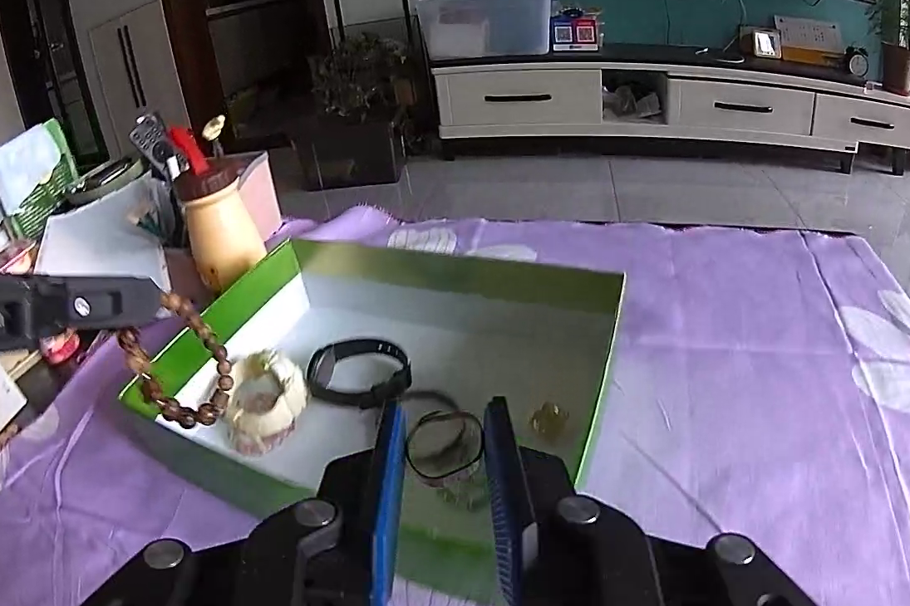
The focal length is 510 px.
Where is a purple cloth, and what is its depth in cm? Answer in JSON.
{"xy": [785, 403], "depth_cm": 29.3}
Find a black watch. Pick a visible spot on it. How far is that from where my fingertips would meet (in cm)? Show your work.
Where the fingertips would meet: at (452, 425), depth: about 12.9 cm
Black watch: at (323, 361), depth: about 35.3 cm
Forward = object depth - fingertip depth = 35.3 - 12.9 = 22.4 cm
Right of the fingertips: about -8.9 cm
Down from the fingertips: about 1.8 cm
Total distance = sqrt(forward^2 + right^2 + down^2) = sqrt(22.4^2 + (-8.9)^2 + 1.8^2) = 24.2 cm
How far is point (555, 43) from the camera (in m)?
1.672
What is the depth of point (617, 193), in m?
1.578
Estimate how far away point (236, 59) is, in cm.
287.2
